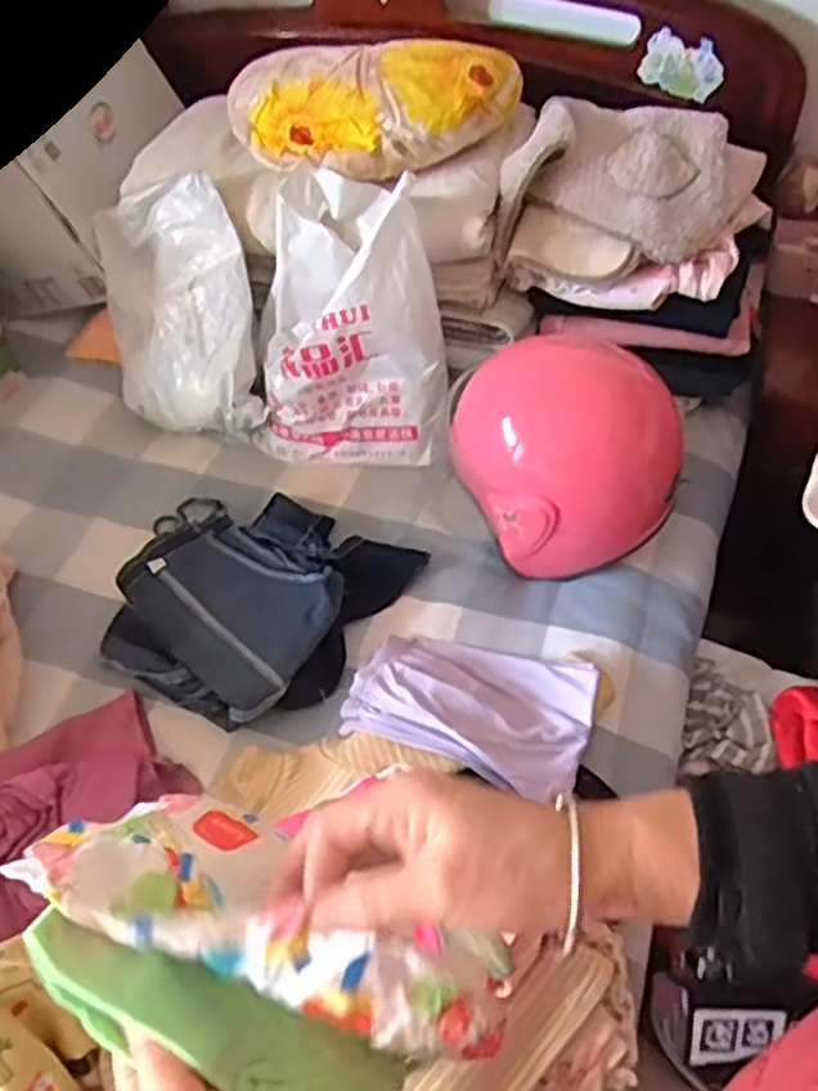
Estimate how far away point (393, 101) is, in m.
0.988
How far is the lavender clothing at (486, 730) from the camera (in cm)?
85.9
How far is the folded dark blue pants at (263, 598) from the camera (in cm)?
96.7
